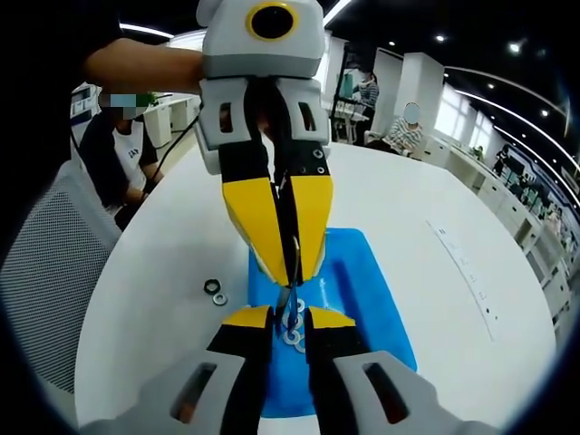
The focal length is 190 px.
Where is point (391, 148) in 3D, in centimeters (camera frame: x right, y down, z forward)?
(110.3, -82.3, 182.2)

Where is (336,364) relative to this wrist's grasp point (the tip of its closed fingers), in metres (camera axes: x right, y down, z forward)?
(0.013, -0.008, -0.070)

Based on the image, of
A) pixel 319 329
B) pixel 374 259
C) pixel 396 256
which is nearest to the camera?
pixel 319 329

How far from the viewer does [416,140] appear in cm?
165.1

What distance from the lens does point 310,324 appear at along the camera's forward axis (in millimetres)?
89

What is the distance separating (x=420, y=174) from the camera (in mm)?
580

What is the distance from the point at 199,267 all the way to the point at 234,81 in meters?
0.196

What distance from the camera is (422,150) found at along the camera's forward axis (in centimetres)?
311.4

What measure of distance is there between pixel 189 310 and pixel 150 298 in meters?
0.053

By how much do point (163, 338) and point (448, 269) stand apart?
409 millimetres

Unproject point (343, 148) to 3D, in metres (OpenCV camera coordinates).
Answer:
(0.180, -0.261, 0.626)

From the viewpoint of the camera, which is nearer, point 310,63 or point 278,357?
point 310,63

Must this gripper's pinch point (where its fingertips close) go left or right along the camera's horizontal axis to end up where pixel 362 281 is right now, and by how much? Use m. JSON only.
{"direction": "right", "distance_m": 0.070}

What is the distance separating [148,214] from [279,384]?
1.026ft

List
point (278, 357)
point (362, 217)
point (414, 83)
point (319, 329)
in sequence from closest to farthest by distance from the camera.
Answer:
point (319, 329)
point (278, 357)
point (362, 217)
point (414, 83)

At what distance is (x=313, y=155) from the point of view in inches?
3.65

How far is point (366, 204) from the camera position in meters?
0.355

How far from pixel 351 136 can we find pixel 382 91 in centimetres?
252.4

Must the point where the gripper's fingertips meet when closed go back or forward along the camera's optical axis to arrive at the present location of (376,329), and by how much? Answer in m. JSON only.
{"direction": "forward", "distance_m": 0.022}

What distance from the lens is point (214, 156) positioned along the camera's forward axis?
84 millimetres

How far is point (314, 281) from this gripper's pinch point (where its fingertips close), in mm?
87

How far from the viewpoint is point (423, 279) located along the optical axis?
223 millimetres

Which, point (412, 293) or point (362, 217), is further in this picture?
point (362, 217)

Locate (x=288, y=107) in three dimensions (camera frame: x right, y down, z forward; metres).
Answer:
(-0.002, -0.068, 0.100)

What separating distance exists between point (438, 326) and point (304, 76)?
0.300 meters

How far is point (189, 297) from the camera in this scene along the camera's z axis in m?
0.173
